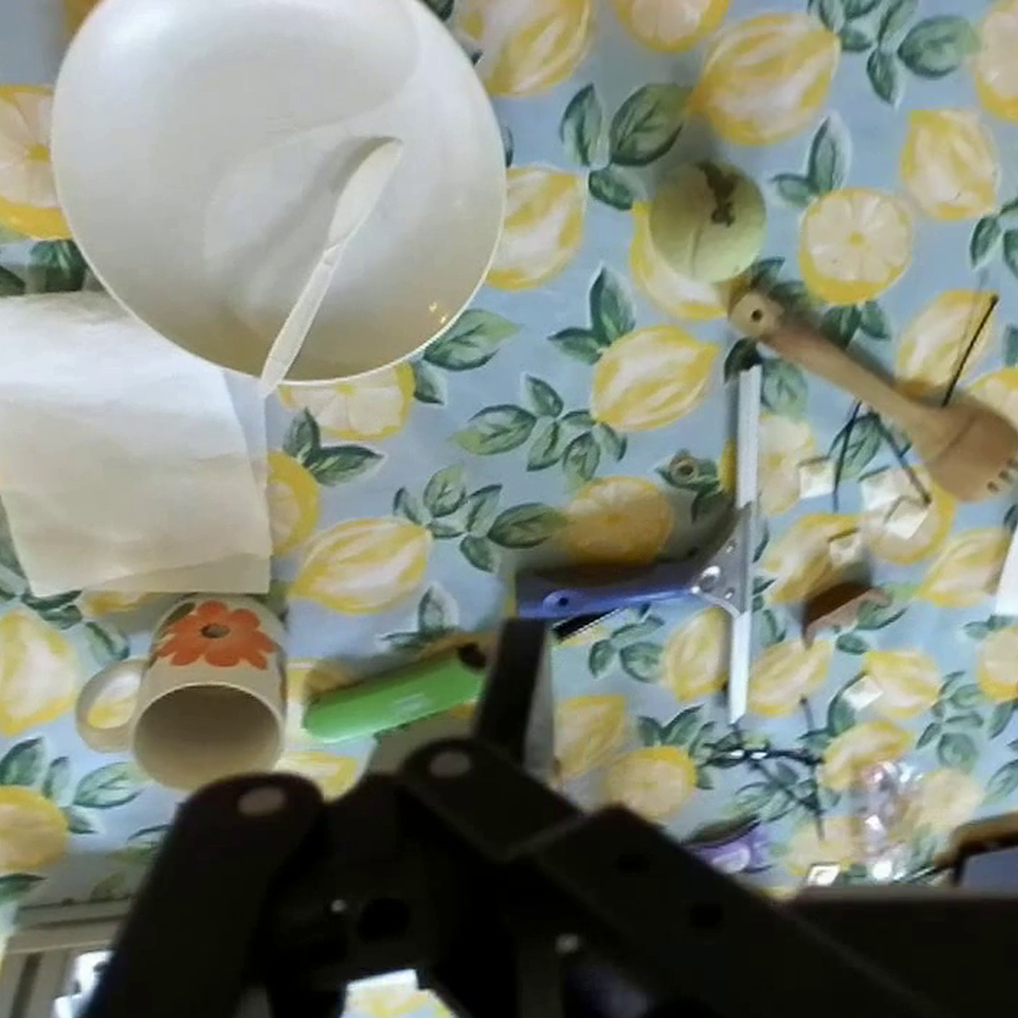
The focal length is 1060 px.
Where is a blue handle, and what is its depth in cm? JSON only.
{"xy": [568, 592], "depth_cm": 69.7}
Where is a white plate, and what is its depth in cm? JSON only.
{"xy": [222, 98], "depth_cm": 53.5}
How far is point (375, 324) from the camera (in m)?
0.593
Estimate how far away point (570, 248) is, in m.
0.621
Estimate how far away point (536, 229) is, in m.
0.610
